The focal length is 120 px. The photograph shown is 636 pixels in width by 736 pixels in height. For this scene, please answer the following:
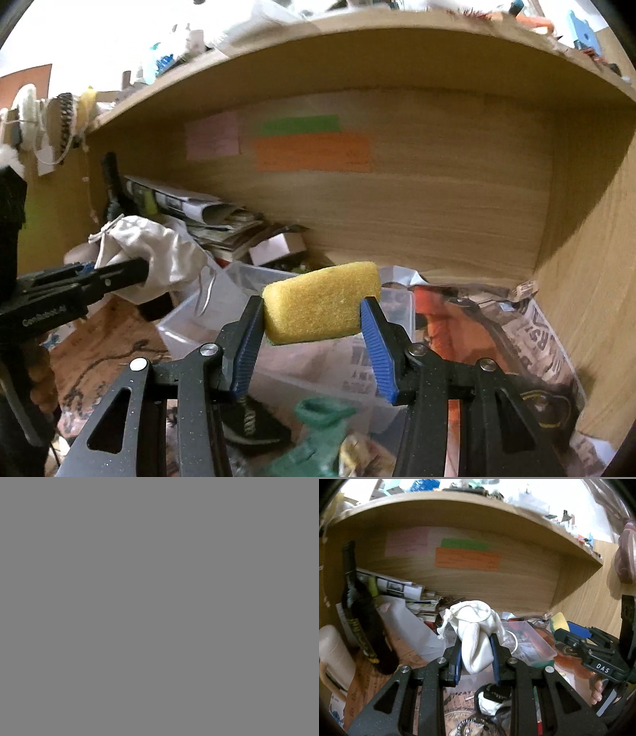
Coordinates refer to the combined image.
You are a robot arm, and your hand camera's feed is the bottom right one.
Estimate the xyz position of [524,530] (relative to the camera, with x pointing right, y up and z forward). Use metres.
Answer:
(0.110, 0.177, 0.226)

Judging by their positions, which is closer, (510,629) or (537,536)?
(537,536)

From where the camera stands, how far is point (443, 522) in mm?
244

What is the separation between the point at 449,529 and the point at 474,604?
30.6 cm

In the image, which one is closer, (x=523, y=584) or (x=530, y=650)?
(x=530, y=650)

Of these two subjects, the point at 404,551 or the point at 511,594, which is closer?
the point at 404,551

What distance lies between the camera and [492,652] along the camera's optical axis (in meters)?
0.097

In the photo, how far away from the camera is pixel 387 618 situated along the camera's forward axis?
20.2 cm

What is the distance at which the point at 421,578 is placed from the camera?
1.159ft

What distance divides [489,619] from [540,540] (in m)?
0.321

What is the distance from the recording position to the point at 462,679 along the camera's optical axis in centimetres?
16.6

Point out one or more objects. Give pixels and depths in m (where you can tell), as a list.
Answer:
- dark wine bottle [361, 621]
- white drawstring pouch [477, 631]: 0.105 m
- white plastic container [334, 654]
- clear plastic bin [534, 643]
- wooden shelf cubby [497, 582]: 0.421 m

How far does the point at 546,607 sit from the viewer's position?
0.535 metres

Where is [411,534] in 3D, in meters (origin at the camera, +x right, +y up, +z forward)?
(-0.203, 0.219, 0.280)

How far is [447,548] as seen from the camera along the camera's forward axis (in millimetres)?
333

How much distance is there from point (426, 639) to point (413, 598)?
11.3 cm

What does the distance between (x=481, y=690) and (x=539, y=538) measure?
15.37 inches

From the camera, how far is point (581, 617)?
352mm
